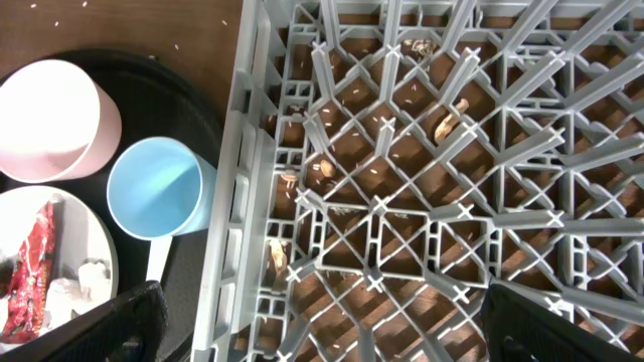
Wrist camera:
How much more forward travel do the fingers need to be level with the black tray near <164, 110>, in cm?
About 26.9cm.
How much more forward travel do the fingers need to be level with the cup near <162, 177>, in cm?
About 19.3cm.
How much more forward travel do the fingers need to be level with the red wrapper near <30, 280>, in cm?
About 17.3cm.
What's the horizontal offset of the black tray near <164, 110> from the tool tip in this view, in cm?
Left 16.5cm.
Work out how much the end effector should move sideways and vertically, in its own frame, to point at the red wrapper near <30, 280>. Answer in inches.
Left 11.1in, down 5.8in.
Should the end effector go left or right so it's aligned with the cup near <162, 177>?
Left.
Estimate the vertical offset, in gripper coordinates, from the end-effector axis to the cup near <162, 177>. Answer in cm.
Down 4.7cm.
